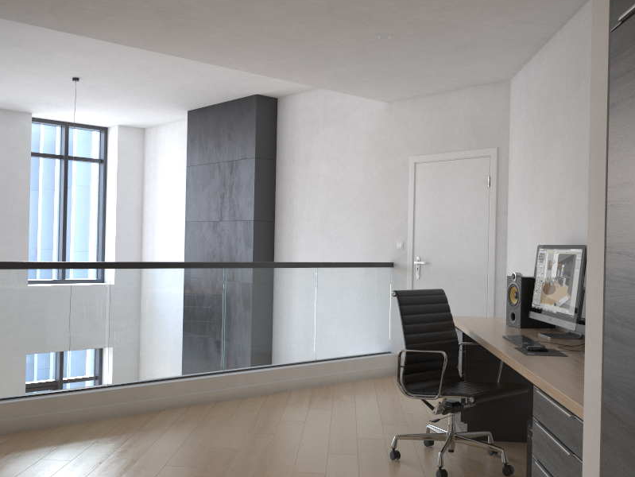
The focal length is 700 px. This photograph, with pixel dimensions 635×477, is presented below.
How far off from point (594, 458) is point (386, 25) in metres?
3.25

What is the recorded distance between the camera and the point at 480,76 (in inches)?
236

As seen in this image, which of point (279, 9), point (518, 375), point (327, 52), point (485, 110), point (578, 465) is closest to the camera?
point (578, 465)

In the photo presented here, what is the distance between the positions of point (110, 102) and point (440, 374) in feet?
20.3

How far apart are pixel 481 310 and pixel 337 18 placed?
299cm

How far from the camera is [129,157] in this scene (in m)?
10.6

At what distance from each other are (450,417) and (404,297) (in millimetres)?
745

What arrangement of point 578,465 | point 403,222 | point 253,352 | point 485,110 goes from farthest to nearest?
1. point 403,222
2. point 485,110
3. point 253,352
4. point 578,465

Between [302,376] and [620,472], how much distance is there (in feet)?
14.1

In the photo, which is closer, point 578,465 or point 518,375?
point 578,465

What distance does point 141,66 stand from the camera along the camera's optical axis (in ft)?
22.9

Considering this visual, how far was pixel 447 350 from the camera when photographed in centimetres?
435

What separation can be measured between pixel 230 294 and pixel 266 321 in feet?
1.50

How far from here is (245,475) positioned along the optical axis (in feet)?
12.4

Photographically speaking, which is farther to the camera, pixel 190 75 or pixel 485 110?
pixel 190 75

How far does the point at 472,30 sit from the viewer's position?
4.74m

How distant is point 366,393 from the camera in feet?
19.8

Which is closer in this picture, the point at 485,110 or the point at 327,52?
the point at 327,52

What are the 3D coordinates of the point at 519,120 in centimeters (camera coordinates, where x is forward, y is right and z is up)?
(576, 162, 95)

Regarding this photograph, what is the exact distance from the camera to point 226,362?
224 inches

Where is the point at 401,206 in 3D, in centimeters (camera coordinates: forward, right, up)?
(696, 82, 32)

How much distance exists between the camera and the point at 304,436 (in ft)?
15.1

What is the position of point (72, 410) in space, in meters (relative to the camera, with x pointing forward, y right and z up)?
(4.70, -1.66, -1.17)
